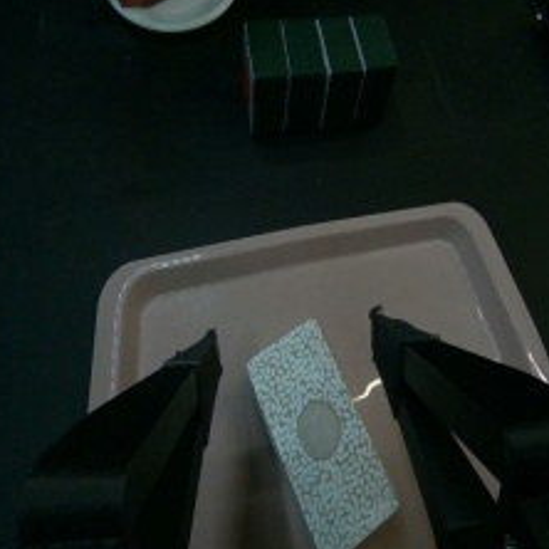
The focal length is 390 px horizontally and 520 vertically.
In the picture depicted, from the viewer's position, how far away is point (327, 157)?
23.5cm

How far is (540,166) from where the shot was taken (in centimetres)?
24.7

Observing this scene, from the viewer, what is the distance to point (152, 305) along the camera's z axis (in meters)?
0.193

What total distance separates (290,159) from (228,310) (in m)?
0.082

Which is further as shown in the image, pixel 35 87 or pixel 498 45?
pixel 498 45

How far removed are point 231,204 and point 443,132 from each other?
14.6 cm

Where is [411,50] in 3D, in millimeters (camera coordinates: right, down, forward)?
(100, -123, 278)

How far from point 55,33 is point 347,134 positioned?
0.191m

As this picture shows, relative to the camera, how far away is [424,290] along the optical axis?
0.672 feet

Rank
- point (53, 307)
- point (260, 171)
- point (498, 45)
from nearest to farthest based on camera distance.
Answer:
point (53, 307) < point (260, 171) < point (498, 45)

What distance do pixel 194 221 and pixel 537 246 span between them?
0.202m

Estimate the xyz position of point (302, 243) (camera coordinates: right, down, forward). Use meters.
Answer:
(0.015, -0.012, 0.201)

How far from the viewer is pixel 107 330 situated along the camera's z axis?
0.179 m

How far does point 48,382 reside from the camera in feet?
0.578

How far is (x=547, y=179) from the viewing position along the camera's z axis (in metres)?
0.244

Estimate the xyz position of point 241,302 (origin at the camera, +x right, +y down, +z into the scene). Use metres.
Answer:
(-0.017, 0.011, 0.195)

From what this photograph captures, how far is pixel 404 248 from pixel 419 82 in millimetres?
108

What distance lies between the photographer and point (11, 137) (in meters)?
0.218

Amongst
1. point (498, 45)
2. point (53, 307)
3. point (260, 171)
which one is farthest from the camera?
point (498, 45)

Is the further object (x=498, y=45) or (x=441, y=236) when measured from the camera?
(x=498, y=45)

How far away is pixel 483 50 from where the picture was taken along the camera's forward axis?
0.285 metres

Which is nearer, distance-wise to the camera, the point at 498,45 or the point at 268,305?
the point at 268,305
